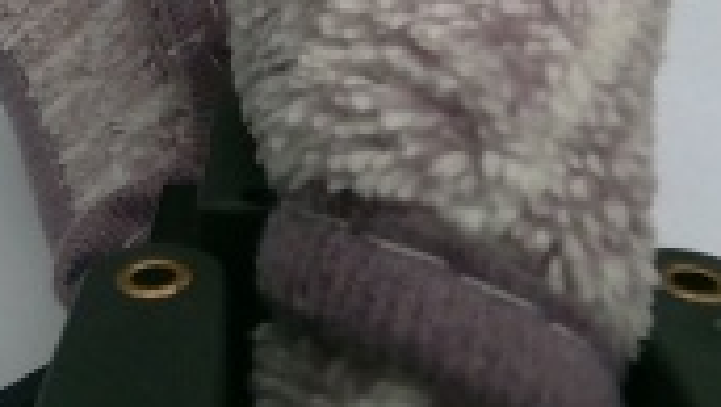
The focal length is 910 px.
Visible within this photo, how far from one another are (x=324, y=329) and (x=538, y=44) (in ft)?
0.089

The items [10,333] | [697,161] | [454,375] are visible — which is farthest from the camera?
[697,161]

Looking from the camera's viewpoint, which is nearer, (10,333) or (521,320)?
(521,320)

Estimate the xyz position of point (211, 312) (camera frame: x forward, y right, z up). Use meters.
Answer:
(0.072, -0.012, -0.008)

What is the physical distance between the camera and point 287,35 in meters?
0.073

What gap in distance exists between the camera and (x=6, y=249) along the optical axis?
0.189m

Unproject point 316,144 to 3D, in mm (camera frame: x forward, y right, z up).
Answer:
(70, -3, 5)

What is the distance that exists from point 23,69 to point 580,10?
3.82 inches

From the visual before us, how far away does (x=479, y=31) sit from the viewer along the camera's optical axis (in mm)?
69

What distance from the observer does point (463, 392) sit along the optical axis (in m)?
0.067

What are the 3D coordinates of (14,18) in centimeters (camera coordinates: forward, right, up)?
(14.4, -5.7, 3.0)

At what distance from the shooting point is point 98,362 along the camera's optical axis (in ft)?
0.216

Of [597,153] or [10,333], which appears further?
[10,333]

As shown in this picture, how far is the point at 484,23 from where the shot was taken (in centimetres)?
6.9

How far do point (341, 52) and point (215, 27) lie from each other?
0.147 ft

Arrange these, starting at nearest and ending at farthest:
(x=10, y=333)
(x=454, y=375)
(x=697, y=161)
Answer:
(x=454, y=375)
(x=10, y=333)
(x=697, y=161)

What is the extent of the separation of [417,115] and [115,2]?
0.080 m

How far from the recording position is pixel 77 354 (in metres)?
0.067

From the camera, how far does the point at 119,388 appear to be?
0.209ft

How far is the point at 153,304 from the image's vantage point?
0.073m

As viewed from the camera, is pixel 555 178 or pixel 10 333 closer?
pixel 555 178
